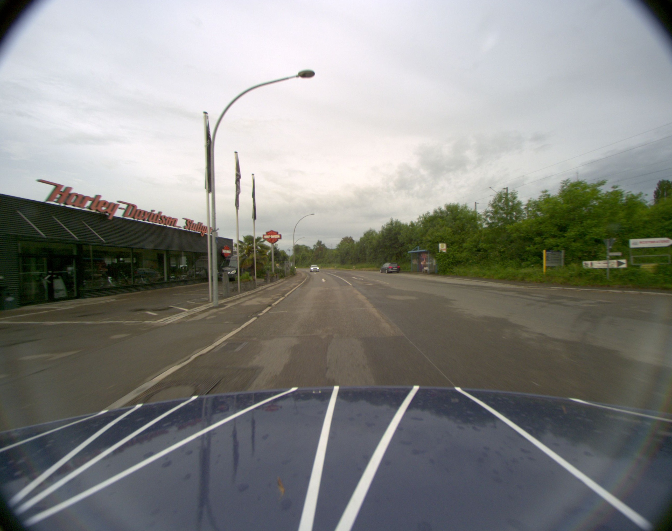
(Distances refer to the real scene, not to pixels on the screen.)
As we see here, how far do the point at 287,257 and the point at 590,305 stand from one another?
51318 mm

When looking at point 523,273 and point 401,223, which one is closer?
point 523,273

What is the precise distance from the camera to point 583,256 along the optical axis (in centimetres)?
1514

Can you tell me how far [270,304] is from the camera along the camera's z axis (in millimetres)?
10369

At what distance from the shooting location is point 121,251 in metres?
16.2

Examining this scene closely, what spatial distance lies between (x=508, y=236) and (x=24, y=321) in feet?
94.9

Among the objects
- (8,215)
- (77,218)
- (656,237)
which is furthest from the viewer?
(656,237)

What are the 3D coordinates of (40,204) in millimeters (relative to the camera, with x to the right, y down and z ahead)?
(-12418, -2642, 9862)

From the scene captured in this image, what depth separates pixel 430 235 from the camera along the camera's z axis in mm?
27842

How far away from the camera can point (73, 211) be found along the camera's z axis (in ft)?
36.4

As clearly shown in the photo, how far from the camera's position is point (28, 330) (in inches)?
252

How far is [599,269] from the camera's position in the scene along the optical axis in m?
13.6

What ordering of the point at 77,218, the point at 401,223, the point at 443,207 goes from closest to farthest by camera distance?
the point at 77,218, the point at 443,207, the point at 401,223

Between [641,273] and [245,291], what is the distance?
857 inches

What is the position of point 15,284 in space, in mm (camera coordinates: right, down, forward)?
(-12444, 618, 9124)

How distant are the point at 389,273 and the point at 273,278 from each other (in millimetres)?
14167

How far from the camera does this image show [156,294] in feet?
44.8

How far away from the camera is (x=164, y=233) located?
16557mm

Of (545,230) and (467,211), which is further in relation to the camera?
(467,211)

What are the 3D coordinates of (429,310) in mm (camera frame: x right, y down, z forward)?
(3089, 1417, 7944)

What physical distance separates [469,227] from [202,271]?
27941 millimetres

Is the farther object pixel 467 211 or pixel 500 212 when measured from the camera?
pixel 467 211

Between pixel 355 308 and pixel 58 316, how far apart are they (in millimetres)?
10325
